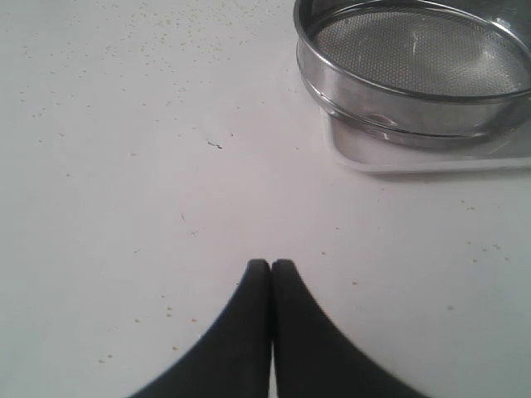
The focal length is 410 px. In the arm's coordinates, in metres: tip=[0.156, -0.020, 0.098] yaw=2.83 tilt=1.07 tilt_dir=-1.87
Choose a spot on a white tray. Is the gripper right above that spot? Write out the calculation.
White tray: at (362, 152)
Spot straight below the gripper: (270, 390)
Gap right in the image ≈ 0.070 m
Gap up in the image ≈ 0.162 m
Image right, in the arm's axes = (cos(yaw), sin(yaw)) = (cos(2.83), sin(2.83)) = (-0.952, 0.307)
Image up, in the arm's axes = (-sin(yaw), cos(yaw)) = (-0.307, -0.952)
Move = gap right × image right + gap up × image up = 0.070 × (-0.952, 0.307) + 0.162 × (-0.307, -0.952) = (-0.116, -0.133) m
New position = tip + move = (0.156, -0.020) + (-0.116, -0.133) = (0.040, -0.153) m
Length of the move = √((-0.116)² + (-0.133)²) = 0.176 m
Lined up (within 0.02 m)? 0.176 ≥ 0.02, so no
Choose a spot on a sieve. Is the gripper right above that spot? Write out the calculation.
Sieve: at (423, 74)
Spot straight below the gripper: (270, 390)
Gap right in the image ≈ 0.127 m
Gap up in the image ≈ 0.234 m
Image right, in the arm's axes = (cos(yaw), sin(yaw)) = (cos(2.83), sin(2.83)) = (-0.952, 0.307)
Image up, in the arm's axes = (-sin(yaw), cos(yaw)) = (-0.307, -0.952)
Move = gap right × image right + gap up × image up = 0.127 × (-0.952, 0.307) + 0.234 × (-0.307, -0.952) = (-0.193, -0.184) m
New position = tip + move = (0.156, -0.020) + (-0.193, -0.184) = (-0.037, -0.204) m
Length of the move = √((-0.193)² + (-0.184)²) = 0.267 m
Lined up (within 0.02 m)? 0.267 ≥ 0.02, so no
